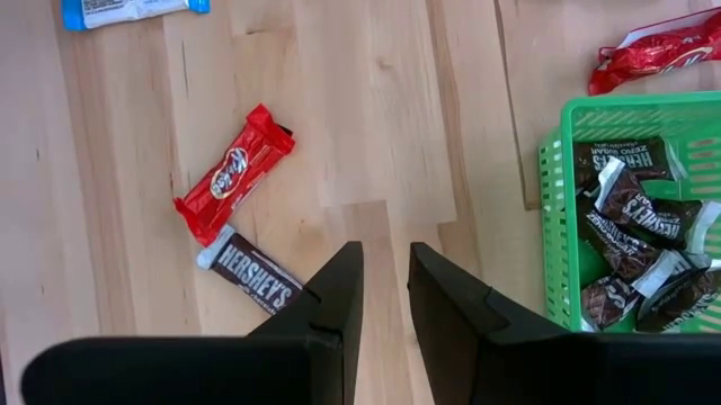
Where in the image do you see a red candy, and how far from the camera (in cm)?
(234, 170), 23.0 cm

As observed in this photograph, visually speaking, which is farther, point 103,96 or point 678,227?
point 103,96

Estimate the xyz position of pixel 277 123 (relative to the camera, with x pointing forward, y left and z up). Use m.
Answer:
(0.243, 0.054, 0.051)

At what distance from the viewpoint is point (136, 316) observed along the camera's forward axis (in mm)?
246

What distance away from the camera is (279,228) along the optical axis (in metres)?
0.24

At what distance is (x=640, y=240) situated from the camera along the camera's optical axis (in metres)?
0.21

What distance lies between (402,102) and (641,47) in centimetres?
14.3

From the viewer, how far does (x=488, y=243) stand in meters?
0.24

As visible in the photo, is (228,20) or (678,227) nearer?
(678,227)

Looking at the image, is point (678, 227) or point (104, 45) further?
point (104, 45)

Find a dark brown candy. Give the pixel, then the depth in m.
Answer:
(254,276), 0.233 m

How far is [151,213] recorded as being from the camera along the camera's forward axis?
24.6cm

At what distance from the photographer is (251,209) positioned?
243mm

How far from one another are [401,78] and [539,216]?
12.6 centimetres

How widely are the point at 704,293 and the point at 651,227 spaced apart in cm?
4.0

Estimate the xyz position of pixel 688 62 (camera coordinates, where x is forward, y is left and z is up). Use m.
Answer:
(0.214, -0.194, 0.081)

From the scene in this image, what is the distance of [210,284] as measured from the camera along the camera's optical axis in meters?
0.24

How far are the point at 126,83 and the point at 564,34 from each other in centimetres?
29.3

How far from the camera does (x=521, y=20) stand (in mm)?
237
